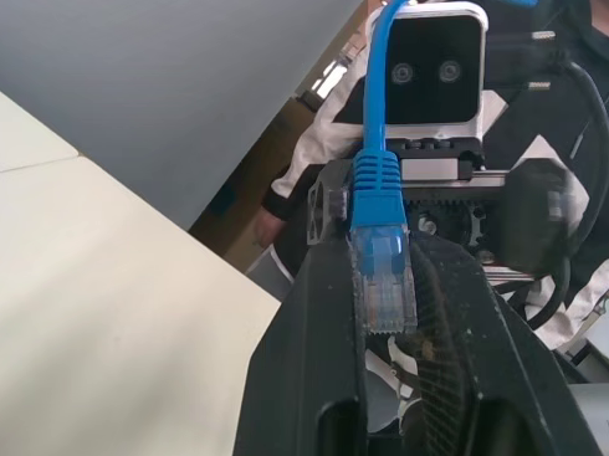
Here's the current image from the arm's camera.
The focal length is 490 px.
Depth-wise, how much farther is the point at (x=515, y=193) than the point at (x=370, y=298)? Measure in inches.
around 2.9 inches

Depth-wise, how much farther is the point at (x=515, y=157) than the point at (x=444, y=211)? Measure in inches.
around 21.3 inches

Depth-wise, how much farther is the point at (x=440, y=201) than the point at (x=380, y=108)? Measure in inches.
around 2.5 inches

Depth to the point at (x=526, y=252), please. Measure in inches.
around 6.3 inches

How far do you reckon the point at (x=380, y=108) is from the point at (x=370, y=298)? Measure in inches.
around 2.0 inches

